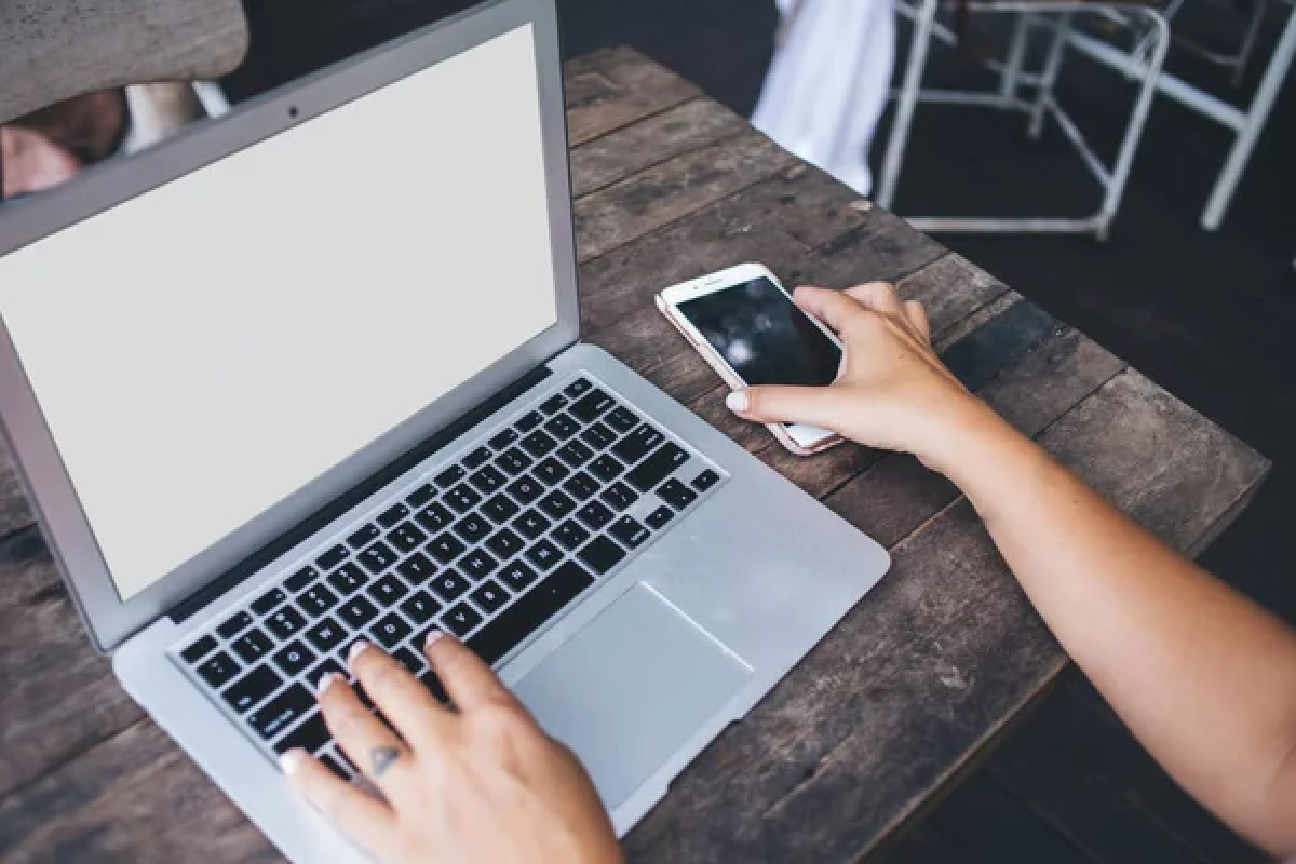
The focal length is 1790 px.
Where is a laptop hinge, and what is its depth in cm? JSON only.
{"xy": [353, 495], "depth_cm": 88.1}
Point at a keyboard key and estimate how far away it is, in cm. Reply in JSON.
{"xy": [530, 612], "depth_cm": 84.0}
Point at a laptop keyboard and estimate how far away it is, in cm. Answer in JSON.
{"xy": [456, 562], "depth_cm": 85.1}
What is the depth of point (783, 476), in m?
0.927
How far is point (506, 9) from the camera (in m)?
0.824
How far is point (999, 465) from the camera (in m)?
0.892
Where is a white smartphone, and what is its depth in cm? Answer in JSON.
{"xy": [757, 340], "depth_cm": 99.7}
